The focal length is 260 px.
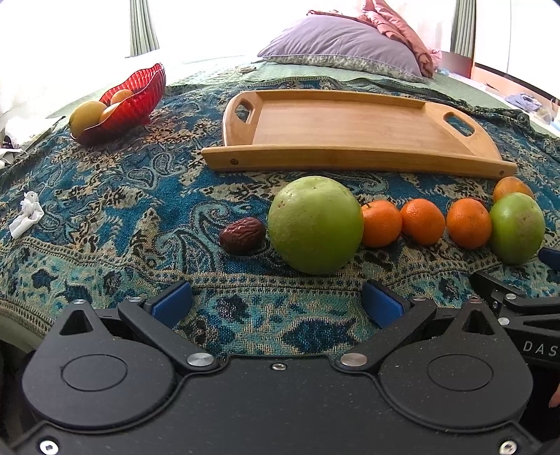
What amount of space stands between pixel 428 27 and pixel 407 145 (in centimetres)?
174.8

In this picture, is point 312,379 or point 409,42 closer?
point 312,379

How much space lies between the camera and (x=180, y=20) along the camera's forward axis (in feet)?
4.14

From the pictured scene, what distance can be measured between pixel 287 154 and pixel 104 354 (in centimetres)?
21.7

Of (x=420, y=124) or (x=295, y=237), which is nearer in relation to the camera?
(x=295, y=237)

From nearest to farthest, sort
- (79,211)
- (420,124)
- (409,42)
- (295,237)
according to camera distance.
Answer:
(295,237) < (79,211) < (420,124) < (409,42)

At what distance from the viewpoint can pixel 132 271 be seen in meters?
0.15

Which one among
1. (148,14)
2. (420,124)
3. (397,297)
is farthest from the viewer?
(148,14)

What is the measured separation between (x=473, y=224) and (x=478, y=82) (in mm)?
1750

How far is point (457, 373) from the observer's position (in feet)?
0.15

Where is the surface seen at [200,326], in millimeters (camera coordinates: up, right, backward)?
(-57, -42, -129)

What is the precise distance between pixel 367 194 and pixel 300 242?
0.11 metres

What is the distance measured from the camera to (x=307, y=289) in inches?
5.78

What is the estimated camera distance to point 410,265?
0.15m

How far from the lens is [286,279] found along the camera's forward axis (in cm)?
15.4

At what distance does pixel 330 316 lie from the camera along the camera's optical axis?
13.2 cm

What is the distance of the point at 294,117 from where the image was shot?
354 millimetres

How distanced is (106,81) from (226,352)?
173.0 cm

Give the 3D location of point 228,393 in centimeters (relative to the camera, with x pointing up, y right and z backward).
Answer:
(-3.8, -1.1, -4.8)

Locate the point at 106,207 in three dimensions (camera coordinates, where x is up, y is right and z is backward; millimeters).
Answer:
(13, -165, -212)

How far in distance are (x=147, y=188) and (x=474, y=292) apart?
29.1 cm

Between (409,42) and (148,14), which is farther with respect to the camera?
(148,14)

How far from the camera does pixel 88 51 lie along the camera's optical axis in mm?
913
